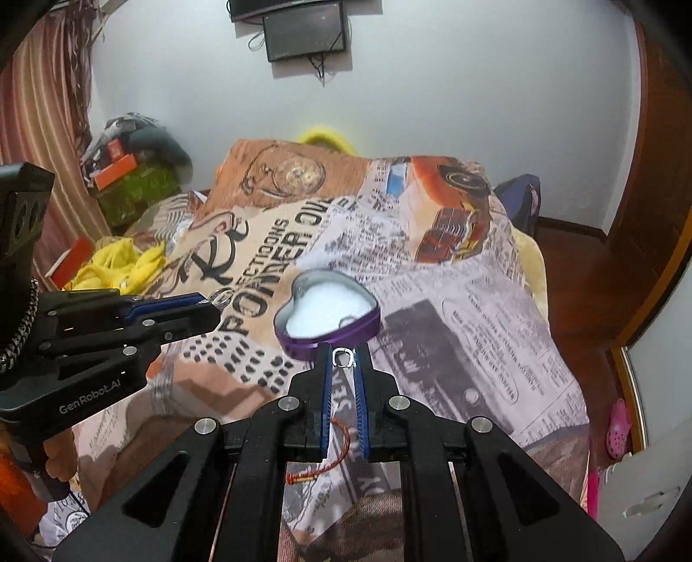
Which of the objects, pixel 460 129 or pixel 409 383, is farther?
pixel 460 129

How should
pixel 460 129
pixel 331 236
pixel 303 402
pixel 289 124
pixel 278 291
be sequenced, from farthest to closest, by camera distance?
pixel 289 124, pixel 460 129, pixel 331 236, pixel 278 291, pixel 303 402

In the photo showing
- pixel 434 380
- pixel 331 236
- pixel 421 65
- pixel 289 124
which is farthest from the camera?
pixel 289 124

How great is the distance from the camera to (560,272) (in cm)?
108.5

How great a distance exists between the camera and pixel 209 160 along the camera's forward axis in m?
1.424

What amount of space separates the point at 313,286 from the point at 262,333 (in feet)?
0.249

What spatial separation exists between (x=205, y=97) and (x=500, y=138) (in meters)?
1.671

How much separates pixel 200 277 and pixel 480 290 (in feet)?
1.177

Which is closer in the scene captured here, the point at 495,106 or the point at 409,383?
the point at 409,383

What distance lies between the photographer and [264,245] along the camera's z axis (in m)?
0.379

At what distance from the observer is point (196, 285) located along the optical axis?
1.041ft

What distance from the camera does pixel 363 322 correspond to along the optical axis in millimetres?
240

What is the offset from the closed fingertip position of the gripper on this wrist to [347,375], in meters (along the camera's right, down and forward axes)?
(0.008, 0.042, 0.096)

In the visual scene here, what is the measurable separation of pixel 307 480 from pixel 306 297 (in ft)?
0.593

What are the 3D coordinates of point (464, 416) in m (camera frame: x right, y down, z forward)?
(0.100, 0.104, 0.176)

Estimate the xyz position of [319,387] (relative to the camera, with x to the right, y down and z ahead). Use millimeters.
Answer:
(-6, 36, 88)

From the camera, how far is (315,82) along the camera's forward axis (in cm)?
106.0

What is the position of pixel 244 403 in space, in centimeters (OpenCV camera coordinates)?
(-8.2, 10.4, 21.0)

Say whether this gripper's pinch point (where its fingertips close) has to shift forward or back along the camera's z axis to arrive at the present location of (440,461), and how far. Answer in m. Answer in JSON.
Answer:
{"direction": "back", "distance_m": 0.077}

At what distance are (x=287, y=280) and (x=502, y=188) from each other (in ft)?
4.472

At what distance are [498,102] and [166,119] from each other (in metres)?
1.955

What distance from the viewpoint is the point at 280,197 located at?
22.23 inches

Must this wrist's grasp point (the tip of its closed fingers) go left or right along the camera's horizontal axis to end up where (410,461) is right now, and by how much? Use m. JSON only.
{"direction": "right", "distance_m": 0.017}

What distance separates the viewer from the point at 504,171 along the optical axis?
120.0cm

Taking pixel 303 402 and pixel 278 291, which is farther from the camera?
pixel 278 291

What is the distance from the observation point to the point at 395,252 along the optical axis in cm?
36.1

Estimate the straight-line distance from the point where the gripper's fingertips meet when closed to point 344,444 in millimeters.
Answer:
96
